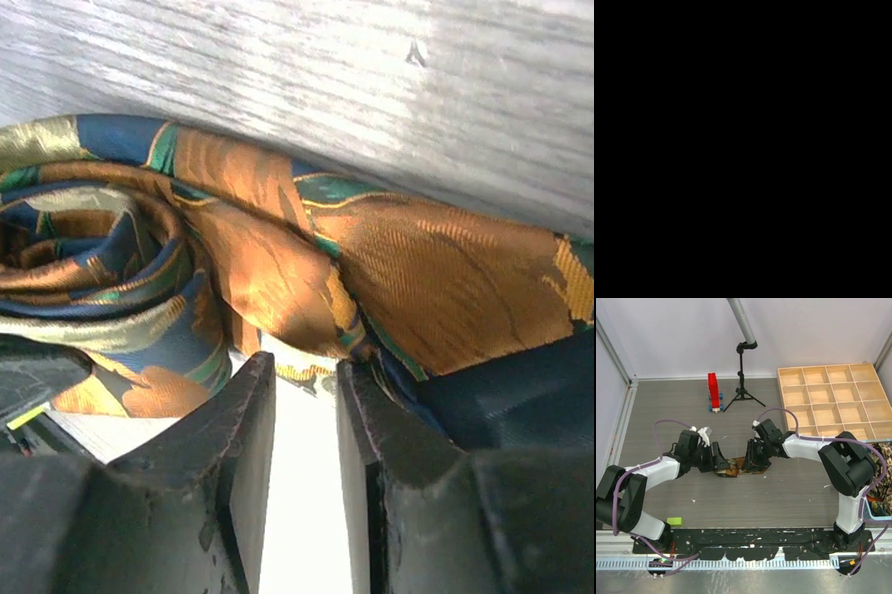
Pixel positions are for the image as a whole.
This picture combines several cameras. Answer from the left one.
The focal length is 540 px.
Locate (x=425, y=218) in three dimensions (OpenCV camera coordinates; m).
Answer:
(0.025, -0.015, 0.104)

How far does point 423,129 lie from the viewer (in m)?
0.102

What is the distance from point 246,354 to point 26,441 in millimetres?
337

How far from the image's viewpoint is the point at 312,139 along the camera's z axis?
0.119 meters

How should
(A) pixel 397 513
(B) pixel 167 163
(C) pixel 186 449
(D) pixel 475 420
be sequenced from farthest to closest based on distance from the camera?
(B) pixel 167 163
(D) pixel 475 420
(C) pixel 186 449
(A) pixel 397 513

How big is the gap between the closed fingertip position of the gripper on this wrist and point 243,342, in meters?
0.020

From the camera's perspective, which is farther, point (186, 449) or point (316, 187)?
point (316, 187)

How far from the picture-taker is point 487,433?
0.368 feet

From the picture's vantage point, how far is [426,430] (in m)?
0.092

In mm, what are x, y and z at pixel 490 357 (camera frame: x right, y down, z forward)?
(39, 12, 107)

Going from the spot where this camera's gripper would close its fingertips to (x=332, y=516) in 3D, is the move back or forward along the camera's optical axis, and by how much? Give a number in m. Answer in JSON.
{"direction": "forward", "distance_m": 0.052}

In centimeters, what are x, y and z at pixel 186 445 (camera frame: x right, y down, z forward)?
(-1.8, 2.4, 8.6)

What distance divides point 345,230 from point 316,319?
2.3cm

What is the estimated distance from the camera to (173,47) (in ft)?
0.434

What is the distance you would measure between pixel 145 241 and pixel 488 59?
0.091 m

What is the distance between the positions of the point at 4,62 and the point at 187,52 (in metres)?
0.094

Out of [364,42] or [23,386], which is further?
[23,386]

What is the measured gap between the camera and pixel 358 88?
0.106 metres

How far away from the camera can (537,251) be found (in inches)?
3.65

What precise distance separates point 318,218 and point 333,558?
160 millimetres

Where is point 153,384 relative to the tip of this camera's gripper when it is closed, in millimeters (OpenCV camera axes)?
(-43, 5, 4)

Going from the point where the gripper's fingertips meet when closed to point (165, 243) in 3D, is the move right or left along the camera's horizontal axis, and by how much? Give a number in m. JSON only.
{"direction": "left", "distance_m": 0.037}

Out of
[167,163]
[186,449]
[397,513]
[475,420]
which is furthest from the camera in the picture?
[167,163]

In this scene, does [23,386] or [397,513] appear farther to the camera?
[23,386]

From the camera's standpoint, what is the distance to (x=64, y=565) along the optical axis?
1.30 inches

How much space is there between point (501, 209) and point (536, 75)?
0.024m

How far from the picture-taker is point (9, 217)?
0.148m
